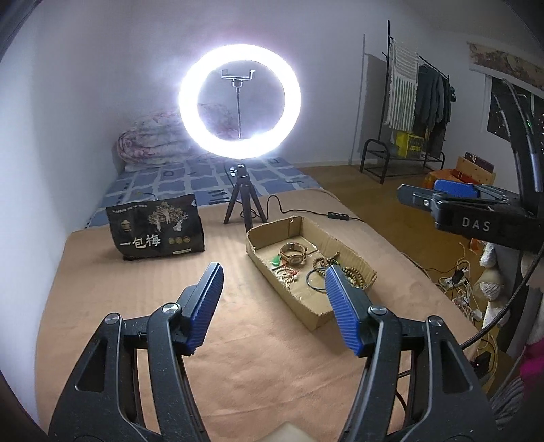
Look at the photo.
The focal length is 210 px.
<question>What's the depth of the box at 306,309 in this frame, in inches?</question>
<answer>12.1 in</answer>
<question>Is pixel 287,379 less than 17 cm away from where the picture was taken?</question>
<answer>No</answer>
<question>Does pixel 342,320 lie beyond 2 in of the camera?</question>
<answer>Yes</answer>
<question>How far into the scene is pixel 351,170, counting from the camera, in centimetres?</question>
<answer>209.4 cm</answer>
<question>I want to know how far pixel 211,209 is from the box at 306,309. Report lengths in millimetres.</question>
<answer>479 mm</answer>
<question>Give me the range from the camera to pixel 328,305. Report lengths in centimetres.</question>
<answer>37.0 cm</answer>
